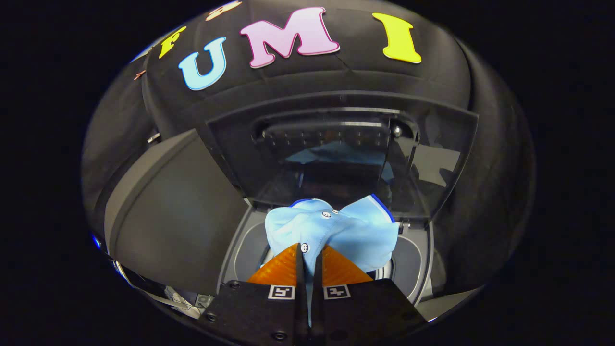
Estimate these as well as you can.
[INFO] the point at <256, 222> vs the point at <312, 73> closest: the point at <256, 222>
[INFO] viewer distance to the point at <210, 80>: 18.5 inches
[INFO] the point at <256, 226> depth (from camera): 11.2 inches
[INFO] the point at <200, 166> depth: 9.2 inches
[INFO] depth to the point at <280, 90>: 20.8 inches
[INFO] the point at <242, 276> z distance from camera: 8.7 inches
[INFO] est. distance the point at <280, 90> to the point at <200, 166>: 19.2 inches
